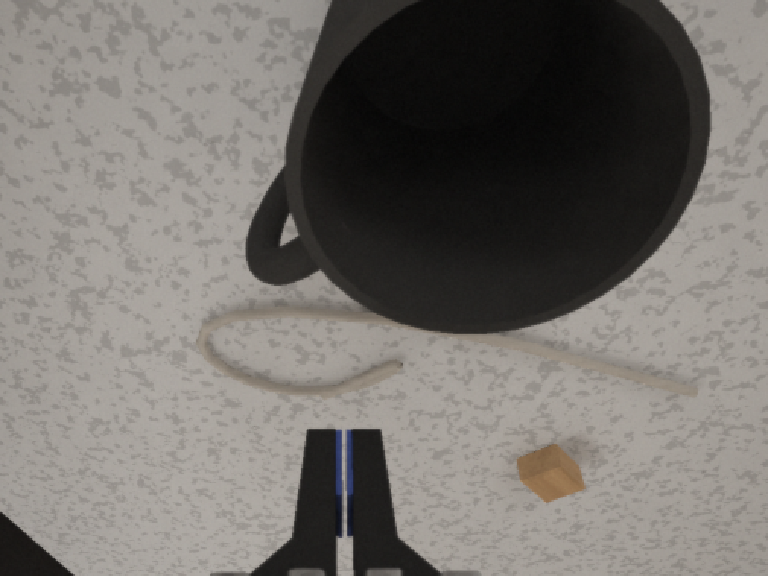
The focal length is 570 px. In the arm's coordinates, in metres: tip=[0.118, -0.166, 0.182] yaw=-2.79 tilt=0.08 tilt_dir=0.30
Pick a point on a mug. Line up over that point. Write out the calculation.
Mug: pixel (485, 139)
Going straight down, the gripper lands at: (365, 200)
Gap right in the image ≈ 0.041 m
Gap up in the image ≈ 0.035 m
Image right, in the arm's axes = (cos(yaw), sin(yaw)) = (cos(-2.79), sin(-2.79)) = (-0.939, -0.344)
Image up, in the arm's axes = (-sin(yaw), cos(yaw)) = (0.344, -0.939)
Move = gap right · image right + gap up · image up = 0.041 · (-0.939, -0.344) + 0.035 · (0.344, -0.939) = (-0.026, -0.047) m
Target = tip + move = (0.118, -0.166) + (-0.026, -0.047) = (0.092, -0.213) m
Distance to move = √((-0.026)² + (-0.047)²) = 0.054 m
Lined up before moving (within 0.02 m)? 0.054 ≥ 0.02, so no
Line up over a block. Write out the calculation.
Block: pixel (551, 473)
Going straight down, the gripper lands at: (365, 200)
Gap right in the image ≈ 0.106 m
Gap up in the image ≈ -0.158 m
Image right, in the arm's axes = (cos(yaw), sin(yaw)) = (cos(-2.79), sin(-2.79)) = (-0.939, -0.344)
Image up, in the arm's axes = (-sin(yaw), cos(yaw)) = (0.344, -0.939)
Move = gap right · image right + gap up · image up = 0.106 · (-0.939, -0.344) + (-0.158) · (0.344, -0.939) = (-0.154, 0.112) m
Target = tip + move = (0.118, -0.166) + (-0.154, 0.112) = (-0.036, -0.054) m
Distance to move = √((-0.154)² + 0.112²) = 0.190 m
Lined up before moving (within 0.02 m)? 0.190 ≥ 0.02, so no
